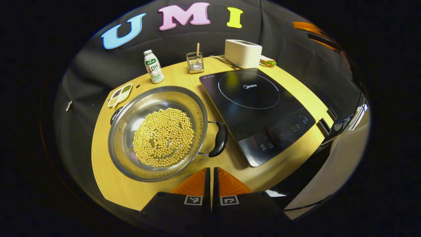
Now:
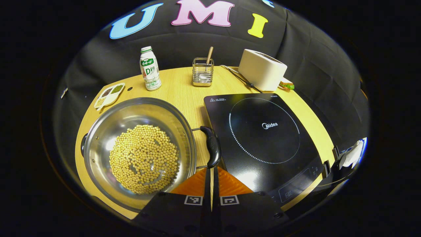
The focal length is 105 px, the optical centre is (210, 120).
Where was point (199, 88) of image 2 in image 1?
[194, 74]
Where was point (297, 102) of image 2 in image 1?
[280, 74]
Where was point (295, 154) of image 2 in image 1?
[277, 104]
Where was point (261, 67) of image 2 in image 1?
[240, 50]
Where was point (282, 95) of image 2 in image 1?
[265, 70]
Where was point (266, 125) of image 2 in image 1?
[247, 86]
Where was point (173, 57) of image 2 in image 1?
[168, 56]
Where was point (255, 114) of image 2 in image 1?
[238, 81]
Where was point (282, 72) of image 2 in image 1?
[258, 52]
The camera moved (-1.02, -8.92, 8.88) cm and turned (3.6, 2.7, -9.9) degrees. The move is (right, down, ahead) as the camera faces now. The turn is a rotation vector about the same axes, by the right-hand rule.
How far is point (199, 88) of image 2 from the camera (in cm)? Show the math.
Match in image 1: (194, 74)
Lens distortion: too large to triangulate
Estimated depth ≈ 36.8 cm
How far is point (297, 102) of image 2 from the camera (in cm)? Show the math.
Match in image 1: (280, 74)
Lens distortion: too large to triangulate
Estimated depth ≈ 36.2 cm
